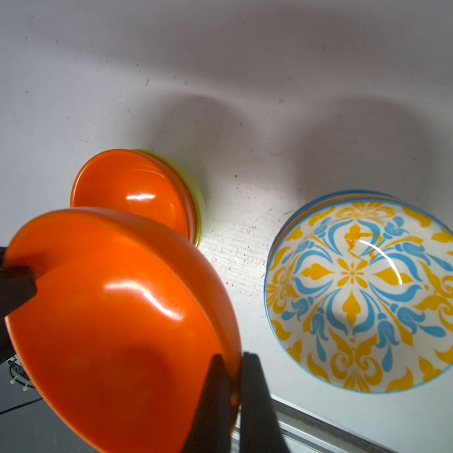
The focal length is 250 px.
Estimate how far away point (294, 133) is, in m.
0.23
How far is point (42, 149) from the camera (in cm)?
31.2
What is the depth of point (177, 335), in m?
0.13
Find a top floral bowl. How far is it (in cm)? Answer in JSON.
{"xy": [372, 282], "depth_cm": 19.5}
